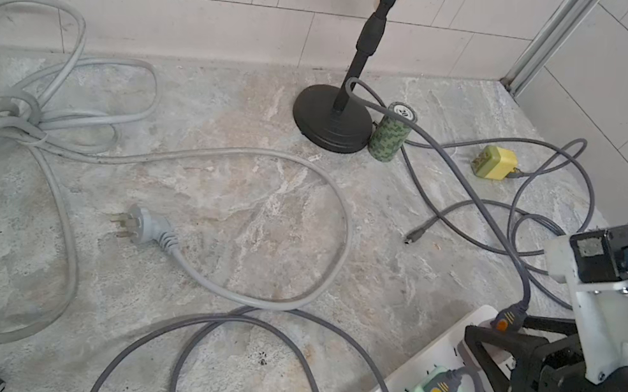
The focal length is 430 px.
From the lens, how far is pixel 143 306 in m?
0.361

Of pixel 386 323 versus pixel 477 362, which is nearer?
pixel 477 362

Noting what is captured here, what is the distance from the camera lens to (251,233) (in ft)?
1.443

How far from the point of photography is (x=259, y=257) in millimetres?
426

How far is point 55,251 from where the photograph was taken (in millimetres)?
361

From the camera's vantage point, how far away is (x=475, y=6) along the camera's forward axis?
68.7cm

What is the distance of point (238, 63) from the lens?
1.940ft

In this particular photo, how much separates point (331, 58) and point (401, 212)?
277 millimetres

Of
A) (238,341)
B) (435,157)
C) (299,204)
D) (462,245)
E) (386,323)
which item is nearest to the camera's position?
(238,341)

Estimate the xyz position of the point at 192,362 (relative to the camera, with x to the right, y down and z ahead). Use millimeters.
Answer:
(-101, 129, 349)

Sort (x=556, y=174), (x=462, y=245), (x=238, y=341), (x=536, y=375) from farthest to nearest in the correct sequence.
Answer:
(x=556, y=174) > (x=462, y=245) > (x=238, y=341) > (x=536, y=375)

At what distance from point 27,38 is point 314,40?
14.72 inches

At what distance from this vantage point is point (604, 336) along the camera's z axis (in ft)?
0.961

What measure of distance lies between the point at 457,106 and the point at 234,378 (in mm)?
546

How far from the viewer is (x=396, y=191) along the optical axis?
21.61 inches

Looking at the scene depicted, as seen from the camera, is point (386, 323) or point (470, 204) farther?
point (470, 204)

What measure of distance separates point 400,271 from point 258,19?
14.56 inches

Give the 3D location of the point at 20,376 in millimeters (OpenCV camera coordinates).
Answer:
(-215, 123, 303)

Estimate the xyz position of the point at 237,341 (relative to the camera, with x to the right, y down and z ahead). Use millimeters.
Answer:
(-68, 120, 372)

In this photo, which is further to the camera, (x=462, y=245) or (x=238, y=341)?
(x=462, y=245)

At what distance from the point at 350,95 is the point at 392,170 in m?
0.107

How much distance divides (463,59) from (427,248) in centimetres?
40.7

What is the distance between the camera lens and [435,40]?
0.717 metres
